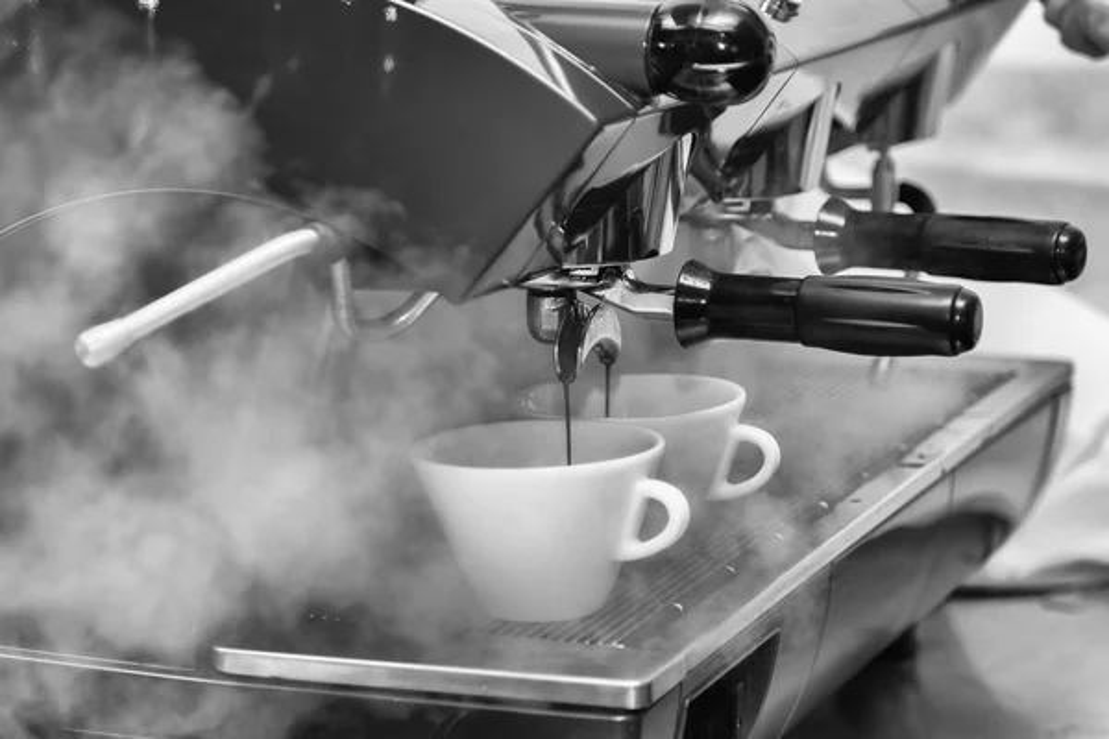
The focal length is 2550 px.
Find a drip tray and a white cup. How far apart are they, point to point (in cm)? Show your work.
Drip tray: pixel (718, 553), depth ≈ 114.1 cm
White cup: pixel (546, 510), depth ≈ 103.2 cm
Offset across the image ≈ 8.1 cm
Depth offset = 114.1 − 103.2 = 10.9 cm
Straight-line distance = √(offset across the image² + depth offset²) = √(8.1² + 10.9²) = 13.6 cm
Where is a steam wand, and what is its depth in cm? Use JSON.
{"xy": [241, 276], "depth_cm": 94.8}
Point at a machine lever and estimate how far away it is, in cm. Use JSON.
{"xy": [827, 311], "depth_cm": 104.5}
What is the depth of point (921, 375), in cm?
152.1
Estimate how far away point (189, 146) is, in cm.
99.2
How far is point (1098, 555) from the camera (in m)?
1.630
